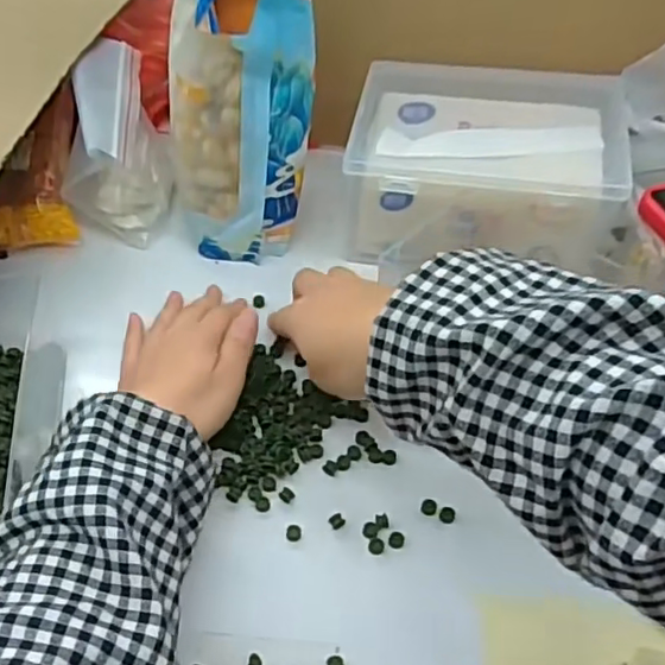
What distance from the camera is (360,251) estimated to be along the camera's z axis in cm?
55.1

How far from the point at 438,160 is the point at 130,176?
0.765ft

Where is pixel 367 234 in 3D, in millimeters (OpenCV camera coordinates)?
(23, -69, 547)

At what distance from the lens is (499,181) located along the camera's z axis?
0.495 metres

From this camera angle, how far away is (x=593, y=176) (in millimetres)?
499

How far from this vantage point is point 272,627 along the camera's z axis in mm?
360

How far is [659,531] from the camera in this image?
23.8 centimetres

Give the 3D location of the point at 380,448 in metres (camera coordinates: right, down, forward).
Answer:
(0.029, 0.072, 0.438)

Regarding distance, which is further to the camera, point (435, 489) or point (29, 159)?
point (29, 159)

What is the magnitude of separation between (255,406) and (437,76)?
298 millimetres

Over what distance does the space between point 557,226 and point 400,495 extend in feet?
0.697

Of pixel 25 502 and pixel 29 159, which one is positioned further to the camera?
pixel 29 159

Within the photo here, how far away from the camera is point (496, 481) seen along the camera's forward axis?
29.6cm

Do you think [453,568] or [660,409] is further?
[453,568]

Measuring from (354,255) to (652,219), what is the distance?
0.635 ft

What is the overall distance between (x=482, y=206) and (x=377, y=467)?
0.191 meters

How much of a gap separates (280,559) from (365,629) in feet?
0.198

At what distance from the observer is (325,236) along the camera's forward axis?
58.5 centimetres

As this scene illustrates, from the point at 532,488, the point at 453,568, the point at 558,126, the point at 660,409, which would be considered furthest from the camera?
the point at 558,126

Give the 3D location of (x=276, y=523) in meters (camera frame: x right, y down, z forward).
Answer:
(-0.033, 0.111, 0.401)

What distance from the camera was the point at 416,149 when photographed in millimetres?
511

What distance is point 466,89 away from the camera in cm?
57.0

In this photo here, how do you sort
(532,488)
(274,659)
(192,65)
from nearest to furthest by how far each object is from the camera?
(532,488) < (274,659) < (192,65)
